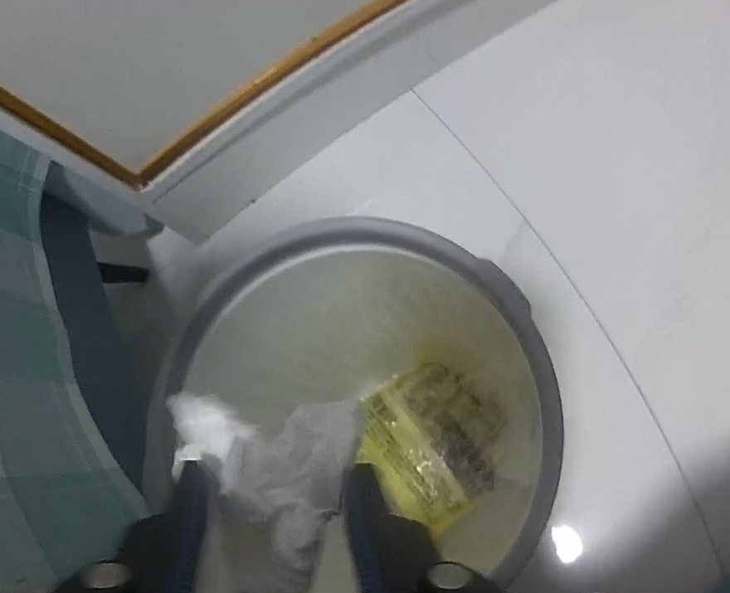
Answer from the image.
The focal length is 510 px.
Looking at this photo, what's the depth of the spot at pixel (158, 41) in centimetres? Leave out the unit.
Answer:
34.1
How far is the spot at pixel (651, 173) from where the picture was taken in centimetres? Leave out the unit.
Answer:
42.2
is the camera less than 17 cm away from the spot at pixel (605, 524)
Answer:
No
